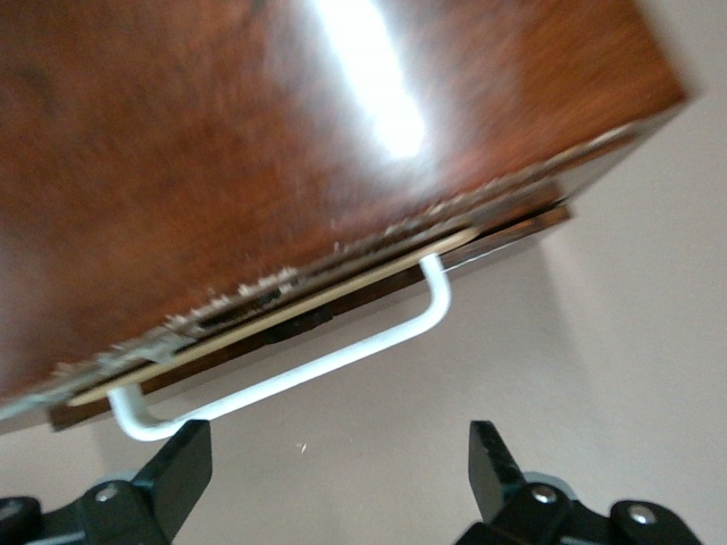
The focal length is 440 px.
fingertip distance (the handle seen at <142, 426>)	90 mm
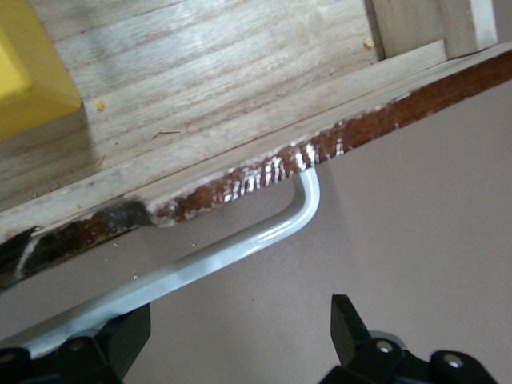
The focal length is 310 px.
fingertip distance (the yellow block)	131 mm
